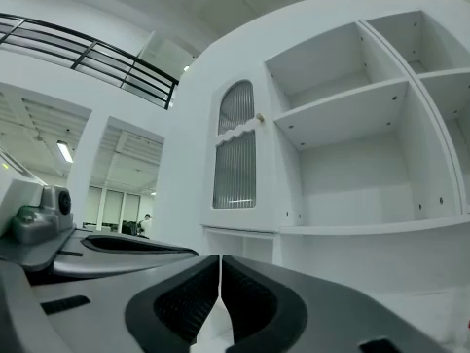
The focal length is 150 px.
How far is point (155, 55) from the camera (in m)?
2.764
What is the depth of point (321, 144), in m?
0.488
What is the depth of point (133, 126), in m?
1.640
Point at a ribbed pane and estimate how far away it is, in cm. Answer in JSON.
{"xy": [235, 159], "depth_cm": 47.9}
